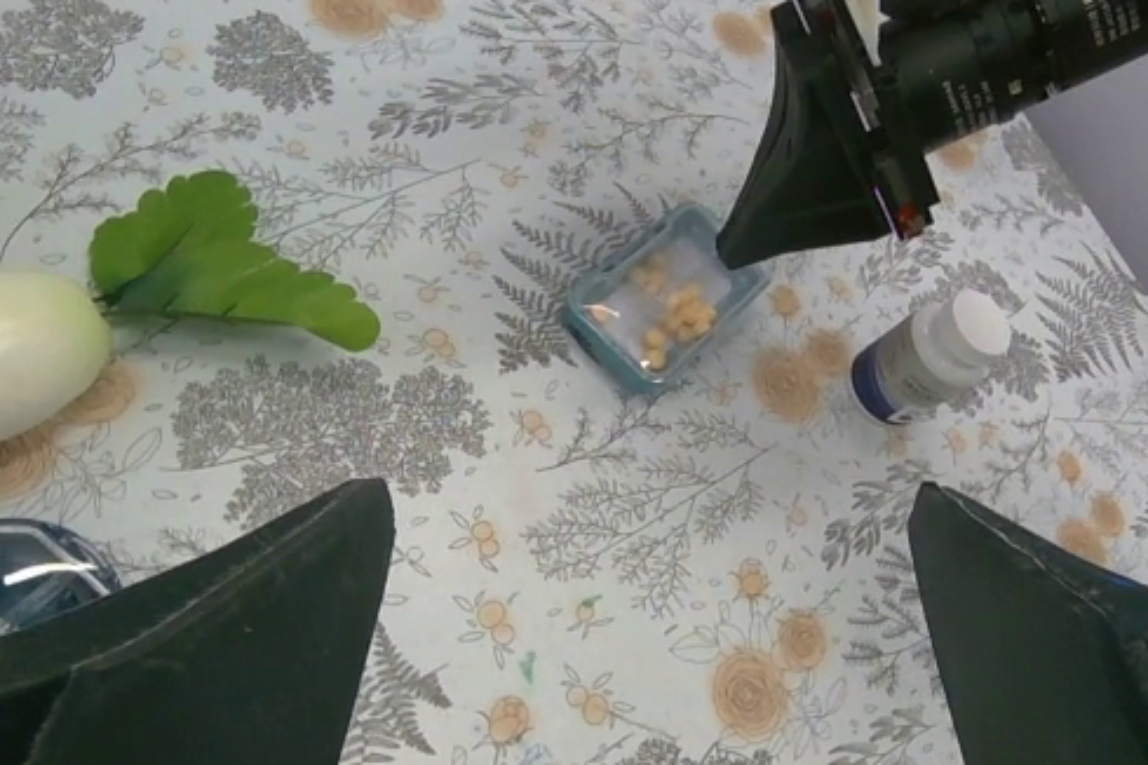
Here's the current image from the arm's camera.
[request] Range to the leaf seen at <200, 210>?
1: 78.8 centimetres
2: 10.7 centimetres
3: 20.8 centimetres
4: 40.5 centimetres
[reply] 4
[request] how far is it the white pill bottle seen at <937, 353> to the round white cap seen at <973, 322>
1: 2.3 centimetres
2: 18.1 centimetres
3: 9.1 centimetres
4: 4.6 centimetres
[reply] 1
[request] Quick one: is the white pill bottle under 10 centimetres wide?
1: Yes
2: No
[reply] 1
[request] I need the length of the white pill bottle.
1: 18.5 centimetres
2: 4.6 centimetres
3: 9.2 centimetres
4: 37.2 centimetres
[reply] 3
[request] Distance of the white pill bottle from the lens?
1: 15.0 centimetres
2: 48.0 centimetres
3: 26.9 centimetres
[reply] 2
